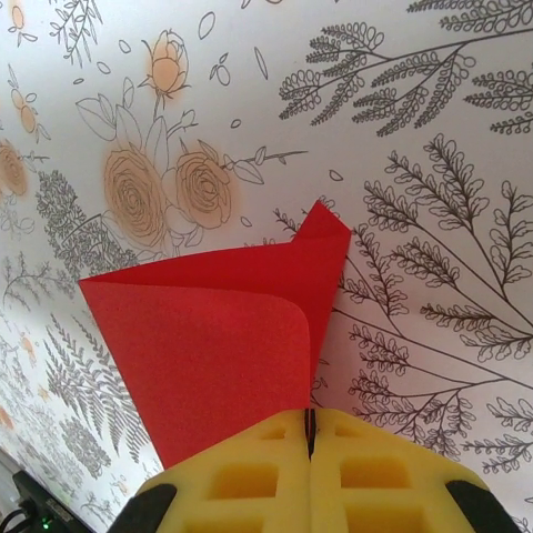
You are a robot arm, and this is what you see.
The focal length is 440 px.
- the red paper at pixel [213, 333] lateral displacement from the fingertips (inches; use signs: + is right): -1.1
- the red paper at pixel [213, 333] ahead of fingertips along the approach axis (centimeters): 3.8
